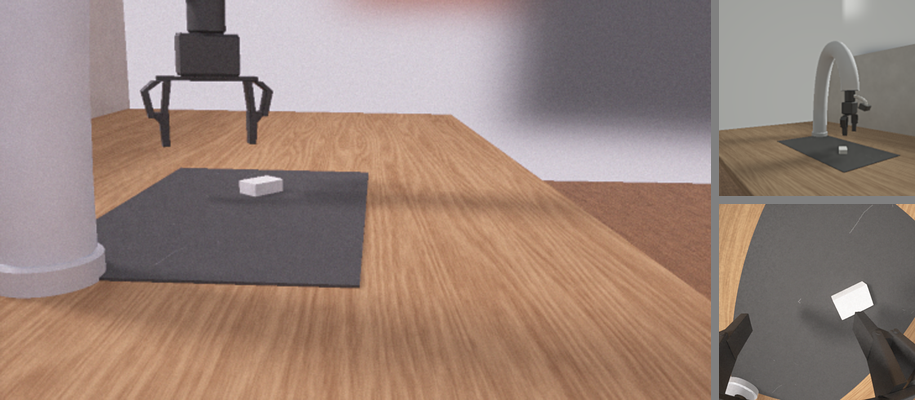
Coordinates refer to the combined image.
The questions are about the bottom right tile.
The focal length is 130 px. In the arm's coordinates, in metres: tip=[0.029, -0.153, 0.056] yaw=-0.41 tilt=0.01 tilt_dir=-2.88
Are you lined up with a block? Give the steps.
Block: at (852, 300)
Where the gripper would land: (804, 297)
Offset right in the picture ~ 0.063 m
Offset up in the picture ~ 0.001 m
Picture right, in the arm's axes = (cos(yaw), sin(yaw)) = (cos(-0.41), sin(-0.41)) = (0.917, -0.399)
Picture up, in the arm's axes = (-sin(yaw), cos(yaw)) = (0.399, 0.917)
Move = offset right * picture right + offset up * picture up = 0.063 * (0.917, -0.399) + 0.001 * (0.399, 0.917) = (0.058, -0.024) m
Goal = tip + move = (0.029, -0.153) + (0.058, -0.024) = (0.087, -0.177) m
Length of the move = sqrt(0.058**2 + (-0.024)**2) = 0.063 m
Lined up (within 0.02 m)? 0.063 >= 0.02, so no
